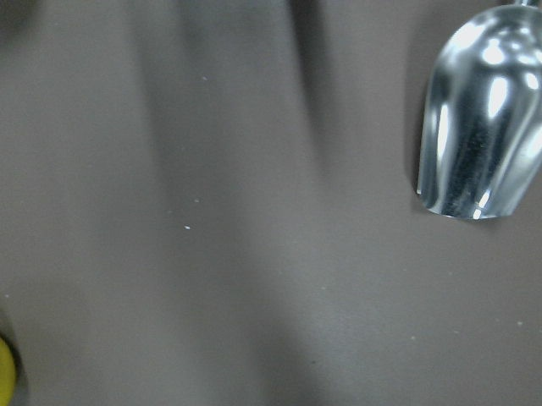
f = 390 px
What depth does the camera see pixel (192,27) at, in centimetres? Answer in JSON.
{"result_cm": 30}
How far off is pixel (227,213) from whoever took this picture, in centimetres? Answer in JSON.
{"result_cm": 31}
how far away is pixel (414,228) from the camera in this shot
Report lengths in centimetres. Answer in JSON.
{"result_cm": 31}
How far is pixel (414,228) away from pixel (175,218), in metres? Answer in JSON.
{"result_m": 0.19}
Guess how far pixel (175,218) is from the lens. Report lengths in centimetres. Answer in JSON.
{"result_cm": 32}
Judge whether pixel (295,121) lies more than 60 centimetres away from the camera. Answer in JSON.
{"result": false}
